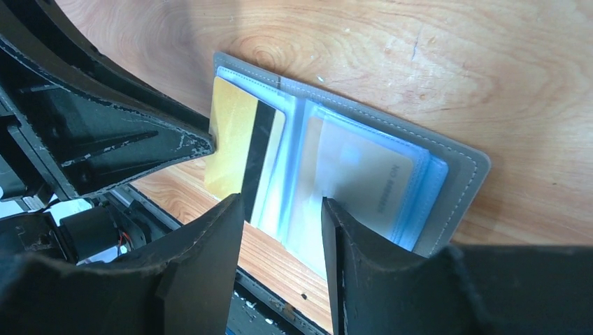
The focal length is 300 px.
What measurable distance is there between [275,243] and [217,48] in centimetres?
13.4

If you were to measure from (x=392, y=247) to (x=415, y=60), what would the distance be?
73mm

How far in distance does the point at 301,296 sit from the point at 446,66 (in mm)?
166

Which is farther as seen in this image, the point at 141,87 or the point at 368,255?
the point at 141,87

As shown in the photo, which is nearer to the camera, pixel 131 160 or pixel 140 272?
pixel 140 272

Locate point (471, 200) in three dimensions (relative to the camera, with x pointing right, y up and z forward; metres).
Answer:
(0.067, -0.013, 0.113)

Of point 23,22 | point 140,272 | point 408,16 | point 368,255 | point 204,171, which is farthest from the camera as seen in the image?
point 204,171

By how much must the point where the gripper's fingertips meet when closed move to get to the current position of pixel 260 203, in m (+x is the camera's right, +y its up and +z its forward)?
(-0.015, -0.006, 0.043)

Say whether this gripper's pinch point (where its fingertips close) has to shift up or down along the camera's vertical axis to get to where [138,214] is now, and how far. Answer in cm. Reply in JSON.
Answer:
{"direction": "down", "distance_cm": 4.4}

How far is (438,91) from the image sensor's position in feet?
0.368

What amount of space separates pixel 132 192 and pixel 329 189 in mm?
321

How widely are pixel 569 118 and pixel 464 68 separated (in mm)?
34

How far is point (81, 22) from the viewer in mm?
327

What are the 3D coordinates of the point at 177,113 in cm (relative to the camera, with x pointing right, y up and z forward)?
(-7.4, 3.4, 19.3)

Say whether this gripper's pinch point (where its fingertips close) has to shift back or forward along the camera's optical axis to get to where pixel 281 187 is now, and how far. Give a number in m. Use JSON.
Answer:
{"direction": "forward", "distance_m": 0.027}

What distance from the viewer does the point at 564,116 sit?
9.1 cm

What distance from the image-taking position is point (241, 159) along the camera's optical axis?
0.191 meters

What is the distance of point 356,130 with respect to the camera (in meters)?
0.131

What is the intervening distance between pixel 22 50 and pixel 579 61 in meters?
0.200

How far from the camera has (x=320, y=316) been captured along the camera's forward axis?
197 millimetres

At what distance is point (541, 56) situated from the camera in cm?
9.0

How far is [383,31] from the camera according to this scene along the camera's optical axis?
11.9 centimetres

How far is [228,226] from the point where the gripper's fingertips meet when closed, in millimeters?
40

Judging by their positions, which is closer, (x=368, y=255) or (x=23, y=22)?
(x=368, y=255)

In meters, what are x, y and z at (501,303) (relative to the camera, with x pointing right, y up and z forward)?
(0.021, -0.014, 0.030)

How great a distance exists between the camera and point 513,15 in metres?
0.092

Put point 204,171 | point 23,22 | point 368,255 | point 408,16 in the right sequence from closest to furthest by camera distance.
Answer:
point 368,255
point 408,16
point 23,22
point 204,171
